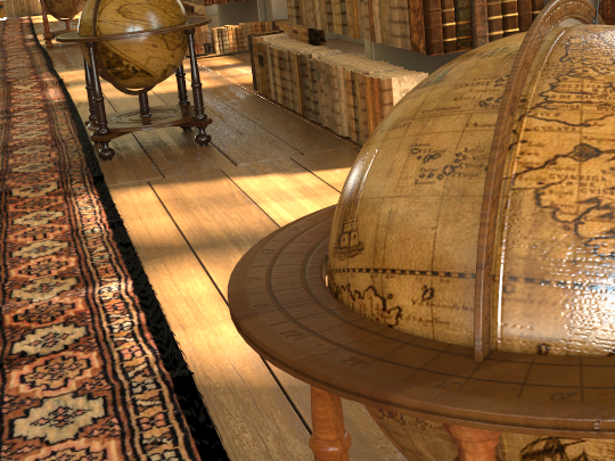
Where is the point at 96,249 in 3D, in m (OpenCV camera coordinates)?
(-1.15, 0.11, 5.47)

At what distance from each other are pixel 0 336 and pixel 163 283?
0.86 meters

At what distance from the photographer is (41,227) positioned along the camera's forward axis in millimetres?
6043

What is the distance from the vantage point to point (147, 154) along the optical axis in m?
8.01

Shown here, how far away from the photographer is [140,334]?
424 cm

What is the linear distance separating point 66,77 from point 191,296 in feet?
31.1

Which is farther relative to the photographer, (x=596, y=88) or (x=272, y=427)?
(x=272, y=427)

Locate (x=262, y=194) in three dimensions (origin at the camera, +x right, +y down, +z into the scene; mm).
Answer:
(-287, -233, 6415)

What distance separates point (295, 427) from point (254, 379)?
423mm

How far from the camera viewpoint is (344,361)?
1501 mm

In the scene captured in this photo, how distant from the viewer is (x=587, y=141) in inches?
59.0

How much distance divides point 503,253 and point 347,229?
34 cm

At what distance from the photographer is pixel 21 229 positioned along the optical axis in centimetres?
606

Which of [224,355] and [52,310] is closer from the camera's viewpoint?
[224,355]

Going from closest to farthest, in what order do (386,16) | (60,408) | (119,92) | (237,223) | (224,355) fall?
(60,408) → (224,355) → (237,223) → (386,16) → (119,92)

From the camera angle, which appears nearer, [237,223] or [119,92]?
[237,223]

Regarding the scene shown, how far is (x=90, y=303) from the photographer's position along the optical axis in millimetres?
4661

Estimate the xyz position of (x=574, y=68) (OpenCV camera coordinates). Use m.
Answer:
(0.42, -0.25, 1.59)

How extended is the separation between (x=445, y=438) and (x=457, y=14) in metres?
5.38

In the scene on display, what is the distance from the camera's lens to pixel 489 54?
1.73 m

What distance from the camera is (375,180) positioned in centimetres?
170

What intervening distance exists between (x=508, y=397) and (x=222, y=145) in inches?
267

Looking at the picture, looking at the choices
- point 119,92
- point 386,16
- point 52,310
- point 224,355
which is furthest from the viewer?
point 119,92
